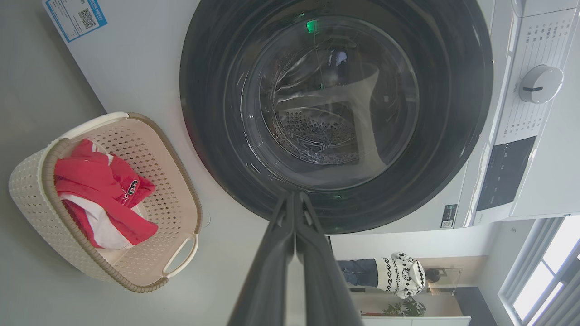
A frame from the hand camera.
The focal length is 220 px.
From where the picture was taken, the door located at <217, 150> is about 14.9 inches away.
From the viewpoint of this photo, pixel <129, 57> is 13.4 inches away.
Of pixel <343, 194> and pixel <80, 168>, the more remote from the camera is pixel <343, 194>.
In camera coordinates, pixel <219, 214> has a depth of 20.3 inches.
Pixel <412, 196> appears at a camera distance of 14.9 inches.
Pixel <104, 22> sits 12.4 inches from the camera.
Pixel <148, 120> lies at roughly 15.0 inches from the camera.
